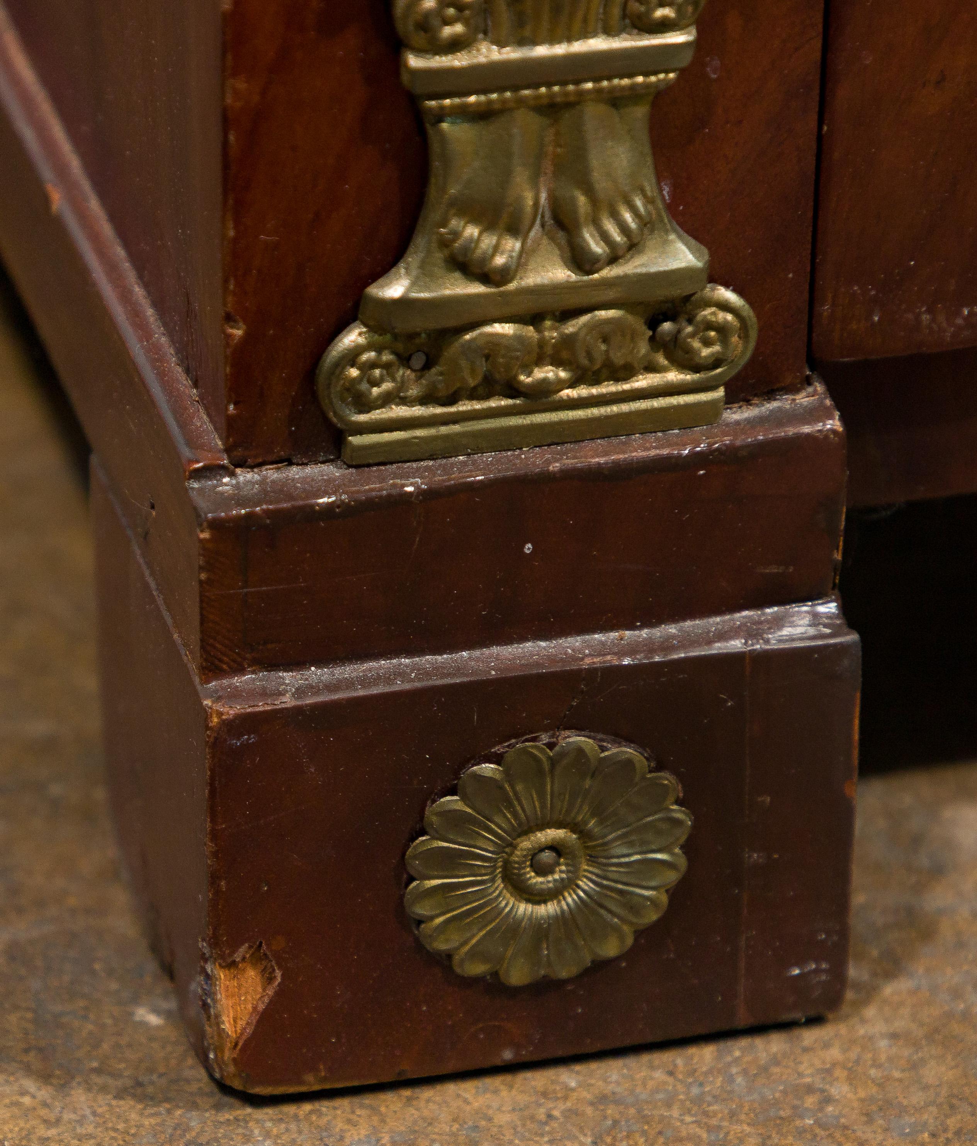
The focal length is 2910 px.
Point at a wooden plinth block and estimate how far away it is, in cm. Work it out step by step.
Position in the image: (398, 738)
Edges: (123, 841), (851, 824)
Span in the image = sqrt((851 - 123)^2 + (841 - 824)^2) = 728 px
Real span: about 12.8 cm
Depth = focal length * real span / span in the image = 2910 * 12.8 / 728 = 51.2 cm
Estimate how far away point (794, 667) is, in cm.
50.8
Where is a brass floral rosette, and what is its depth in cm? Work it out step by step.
Position in the image: (547, 861)
Edges: (418, 922), (678, 794)
Span in the image = sqrt((678 - 418)^2 + (922 - 794)^2) = 290 px
Real span: about 5.1 cm
Depth = focal length * real span / span in the image = 2910 * 5.1 / 290 = 51.2 cm
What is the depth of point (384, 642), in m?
0.49
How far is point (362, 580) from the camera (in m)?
0.49
